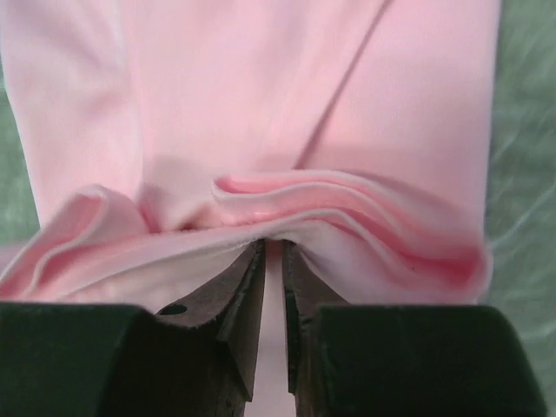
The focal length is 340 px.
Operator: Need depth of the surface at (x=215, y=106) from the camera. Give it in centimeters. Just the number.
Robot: 15.2
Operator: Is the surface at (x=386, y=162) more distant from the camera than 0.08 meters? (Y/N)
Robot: Y
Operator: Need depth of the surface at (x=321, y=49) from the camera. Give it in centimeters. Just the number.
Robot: 13.8
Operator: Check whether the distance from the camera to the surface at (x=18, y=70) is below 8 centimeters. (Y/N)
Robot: N
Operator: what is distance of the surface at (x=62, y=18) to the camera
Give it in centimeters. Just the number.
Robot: 16.4
